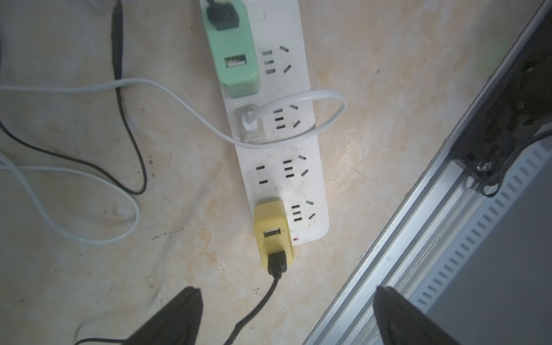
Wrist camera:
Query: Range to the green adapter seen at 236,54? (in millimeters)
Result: 114 millimeters
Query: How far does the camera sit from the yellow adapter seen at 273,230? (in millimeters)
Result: 148 millimeters
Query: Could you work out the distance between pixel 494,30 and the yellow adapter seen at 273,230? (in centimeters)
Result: 29.3 centimeters
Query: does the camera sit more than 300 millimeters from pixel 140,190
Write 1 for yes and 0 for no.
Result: 0
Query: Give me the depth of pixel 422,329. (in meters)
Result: 0.063 meters
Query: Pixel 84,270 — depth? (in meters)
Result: 0.201 meters
